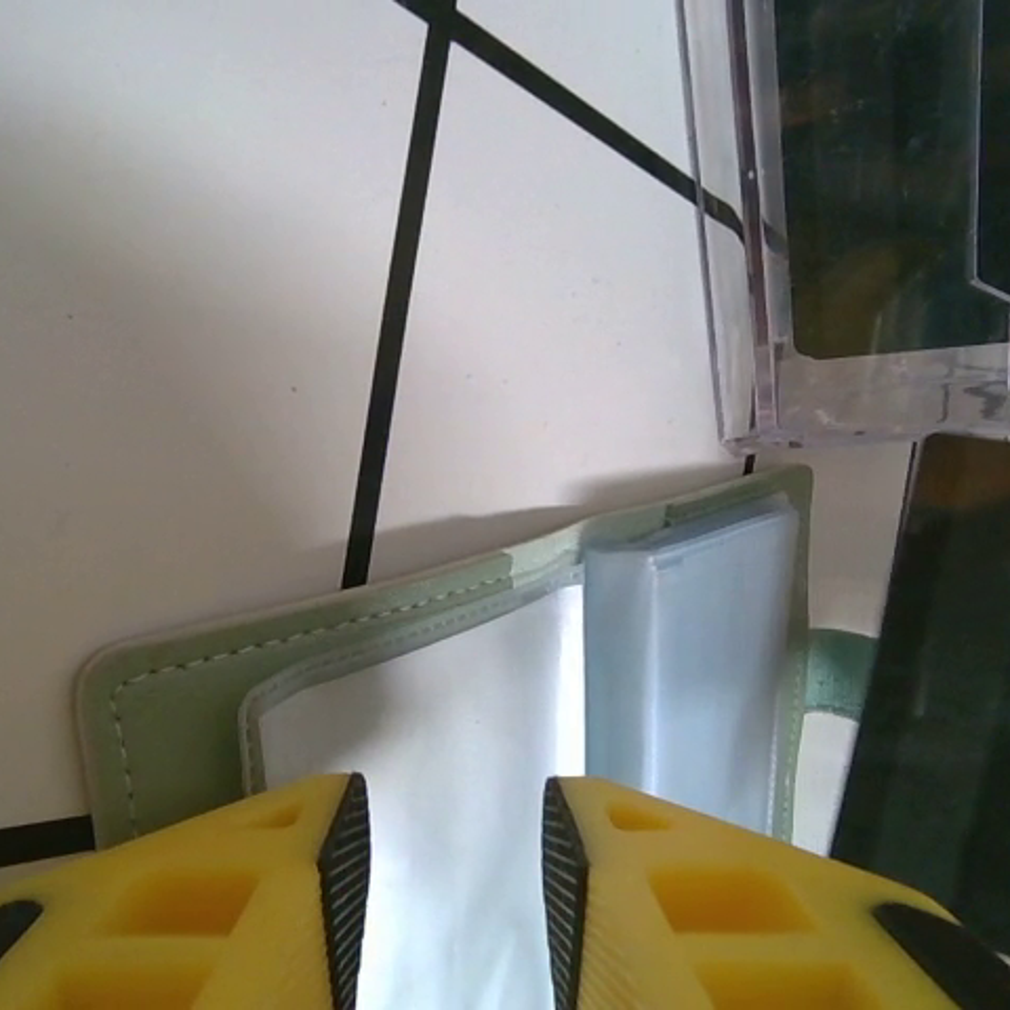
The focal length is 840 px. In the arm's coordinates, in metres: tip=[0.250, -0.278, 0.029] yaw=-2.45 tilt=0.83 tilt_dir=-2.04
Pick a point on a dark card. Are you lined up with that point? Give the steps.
Dark card: pixel (983, 672)
Where the gripper would land if it went straight down: (363, 765)
Gap right in the picture ≈ 0.089 m
Gap up in the picture ≈ 0.001 m
Picture right, in the arm's axes = (cos(yaw), sin(yaw)) = (cos(-2.45), sin(-2.45)) = (-0.770, -0.638)
Picture up, in the arm's axes = (-sin(yaw), cos(yaw)) = (0.638, -0.770)
Move = gap right × picture right + gap up × picture up = 0.089 × (-0.770, -0.638) + 0.001 × (0.638, -0.770) = (-0.068, -0.058) m
Goal = tip + move = (0.250, -0.278) + (-0.068, -0.058) = (0.182, -0.336) m
Length of the move = √((-0.068)² + (-0.058)²) = 0.089 m
Lined up (within 0.02 m)? 0.089 ≥ 0.02, so no
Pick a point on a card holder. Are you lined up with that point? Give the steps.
Card holder: pixel (468, 695)
Where the gripper would land if it went straight down: (363, 765)
Gap right in the picture ≈ 0.019 m
Gap up in the picture ≈ 0.004 m
Picture right, in the arm's axes = (cos(yaw), sin(yaw)) = (cos(-2.45), sin(-2.45)) = (-0.770, -0.638)
Picture up, in the arm's axes = (-sin(yaw), cos(yaw)) = (0.638, -0.770)
Move = gap right × picture right + gap up × picture up = 0.019 × (-0.770, -0.638) + 0.004 × (0.638, -0.770) = (-0.012, -0.015) m
Goal = tip + move = (0.250, -0.278) + (-0.012, -0.015) = (0.238, -0.293) m
Length of the move = √((-0.012)² + (-0.015)²) = 0.019 m
Lined up (within 0.02 m)? 0.019 < 0.02, so yes
